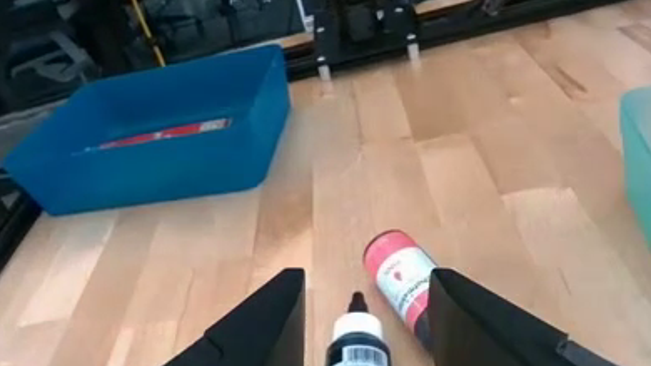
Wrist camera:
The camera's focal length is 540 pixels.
For the spot at (516, 64) versus the red bottle near (396, 278), the deeper object is the spot at (516, 64).
In this image, the depth of the spot at (441, 223) is roughly 387 millimetres.
Measured from the camera, the spot at (134, 112) is 651 millimetres away.
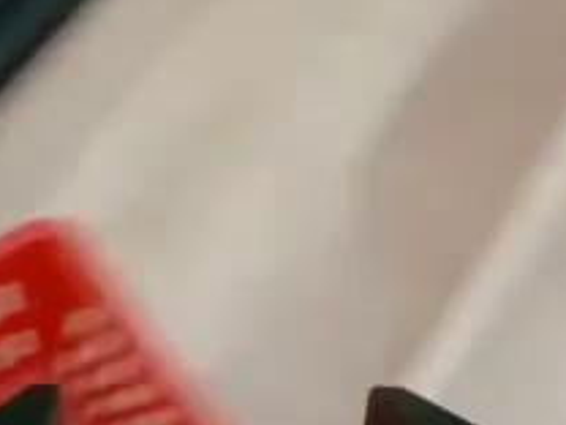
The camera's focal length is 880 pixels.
For the spot at (14, 423) versus the spot at (499, 232), the deeper object is the spot at (499, 232).
In this image, the depth of the spot at (483, 31) is roughly 313 millimetres.
Measured from the camera, the spot at (341, 200) is 275 millimetres away.
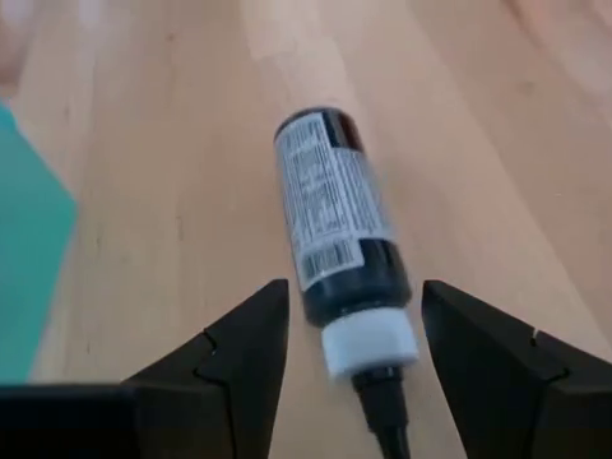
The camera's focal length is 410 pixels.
For the cap near (369, 344) versus the spot at (157, 318), the deeper object is the spot at (157, 318).
In this image, the depth of the spot at (365, 37) is roughly 221 millimetres.
Measured from the camera, the small dark bottle near (337, 211) is 128 millimetres away.
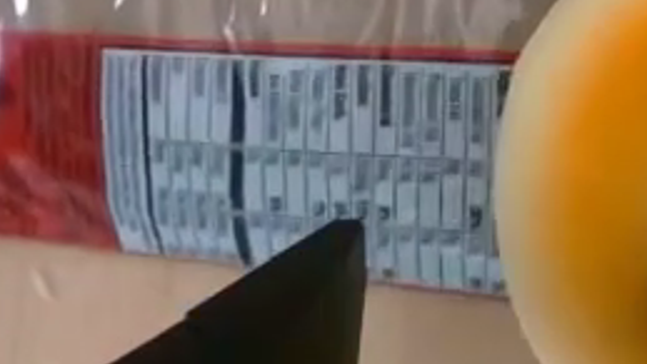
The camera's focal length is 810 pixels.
For the spot at (360, 160) versus the spot at (268, 340), the deeper object is the spot at (360, 160).
In this image, the depth of the spot at (238, 218) is roughly 146 millimetres.
Measured from the camera, the spot at (176, 295) is 162 millimetres away.
